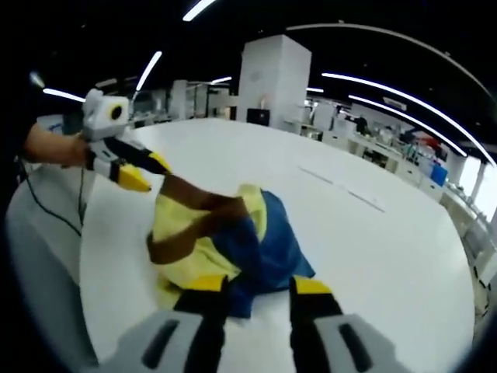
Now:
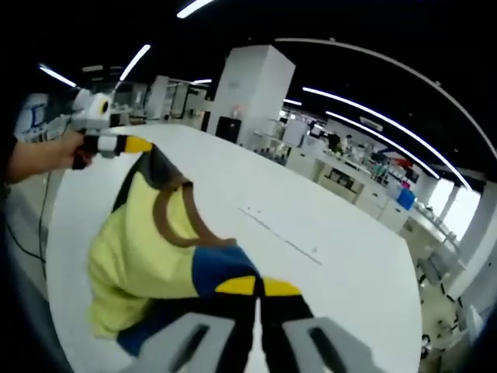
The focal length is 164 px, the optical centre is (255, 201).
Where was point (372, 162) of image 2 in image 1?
[401, 144]
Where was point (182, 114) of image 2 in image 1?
[206, 114]
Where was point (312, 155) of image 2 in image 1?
[344, 136]
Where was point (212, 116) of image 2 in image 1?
[239, 110]
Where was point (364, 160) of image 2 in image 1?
[393, 142]
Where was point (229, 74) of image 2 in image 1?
[248, 67]
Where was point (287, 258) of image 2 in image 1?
[355, 205]
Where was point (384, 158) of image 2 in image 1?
[412, 139]
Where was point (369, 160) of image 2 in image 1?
[397, 141]
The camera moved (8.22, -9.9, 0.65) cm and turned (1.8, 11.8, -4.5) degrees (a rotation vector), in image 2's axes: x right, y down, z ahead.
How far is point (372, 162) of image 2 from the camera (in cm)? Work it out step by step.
Same point in image 1: (401, 144)
Lens distortion: too large to triangulate
Depth by eye ≈ 463.2 cm
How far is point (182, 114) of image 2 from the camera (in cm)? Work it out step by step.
Same point in image 1: (206, 114)
Lens distortion: too large to triangulate
Depth by eye ≈ 517.5 cm
